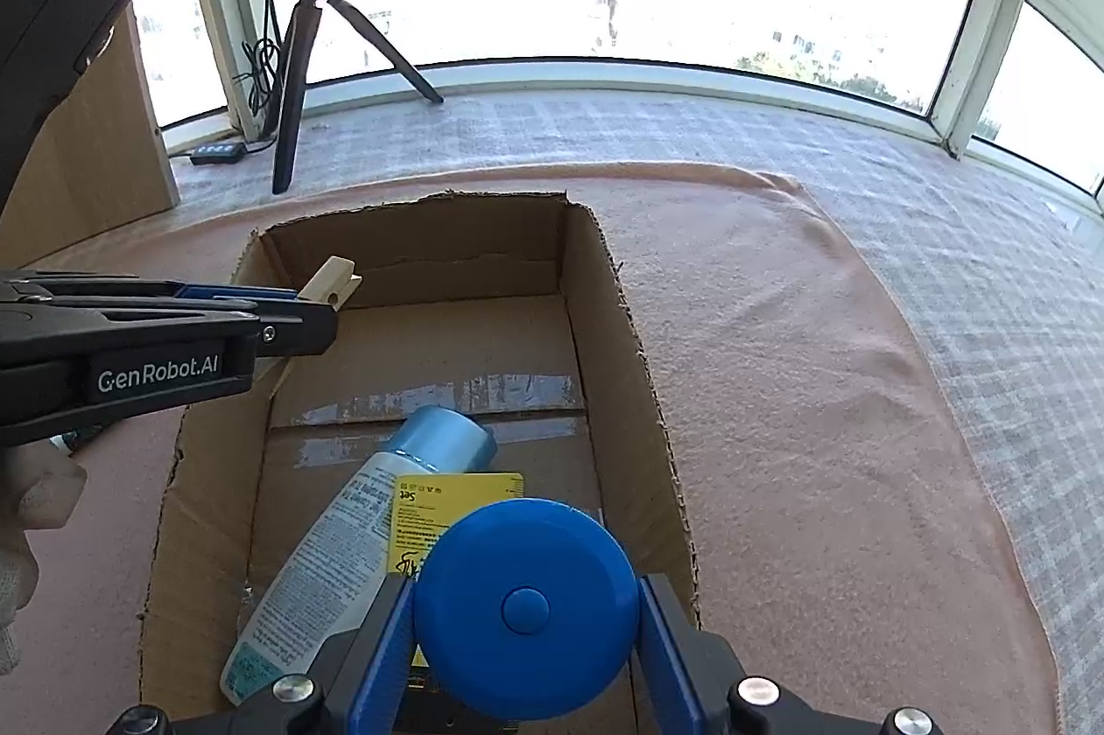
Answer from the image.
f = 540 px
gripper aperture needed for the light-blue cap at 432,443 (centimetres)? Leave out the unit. 3.8
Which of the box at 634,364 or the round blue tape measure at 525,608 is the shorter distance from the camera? round blue tape measure
